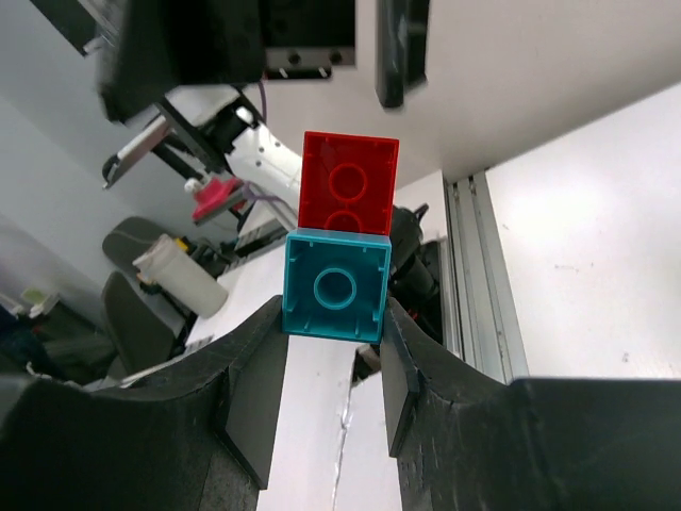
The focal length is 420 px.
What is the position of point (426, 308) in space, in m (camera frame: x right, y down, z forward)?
(0.098, 0.072, 0.541)

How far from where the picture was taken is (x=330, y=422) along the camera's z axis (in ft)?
1.678

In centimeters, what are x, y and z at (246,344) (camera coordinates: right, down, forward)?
(-2.4, 2.1, 9.8)

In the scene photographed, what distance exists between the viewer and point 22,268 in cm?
237.0

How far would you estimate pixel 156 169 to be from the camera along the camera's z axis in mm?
2508

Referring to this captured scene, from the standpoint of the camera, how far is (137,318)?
5.849ft

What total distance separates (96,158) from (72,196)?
10.61 inches

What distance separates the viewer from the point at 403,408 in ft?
0.261

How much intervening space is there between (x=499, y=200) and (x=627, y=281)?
240mm

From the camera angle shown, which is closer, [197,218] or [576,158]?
[576,158]

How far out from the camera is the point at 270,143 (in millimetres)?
515

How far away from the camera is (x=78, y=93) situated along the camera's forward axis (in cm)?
219.1

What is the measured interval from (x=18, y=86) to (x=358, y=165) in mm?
2829

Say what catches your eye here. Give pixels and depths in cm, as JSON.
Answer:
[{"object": "red brick", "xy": [348, 184], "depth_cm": 14.1}, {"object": "teal brick", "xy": [335, 289], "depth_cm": 13.4}]

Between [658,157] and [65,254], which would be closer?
[658,157]

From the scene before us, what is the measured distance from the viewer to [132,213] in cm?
268.5

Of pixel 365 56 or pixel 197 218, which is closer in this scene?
pixel 365 56

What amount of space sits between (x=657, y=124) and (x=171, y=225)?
271.1 cm
